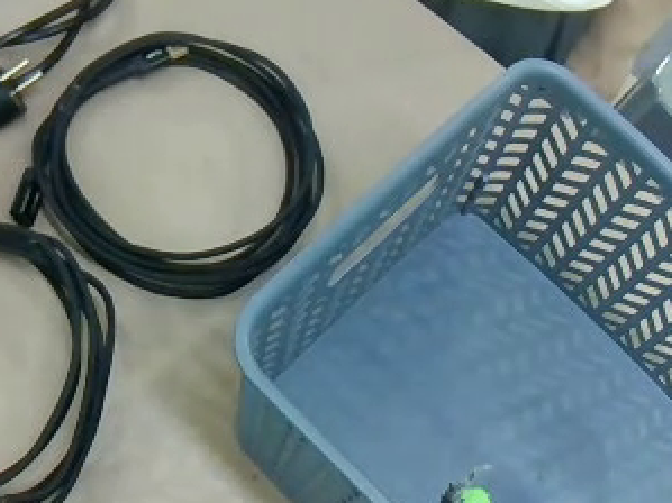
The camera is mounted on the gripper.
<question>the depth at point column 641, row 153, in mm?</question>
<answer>The camera is 379 millimetres from point column 641, row 153.</answer>
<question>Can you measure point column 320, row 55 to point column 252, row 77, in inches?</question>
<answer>Estimated: 2.3 inches.</answer>
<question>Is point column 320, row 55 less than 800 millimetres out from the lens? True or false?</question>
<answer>true</answer>
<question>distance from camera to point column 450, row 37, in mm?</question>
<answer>Roughly 561 millimetres.</answer>
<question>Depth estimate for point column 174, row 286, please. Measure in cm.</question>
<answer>Depth: 42.0 centimetres.</answer>
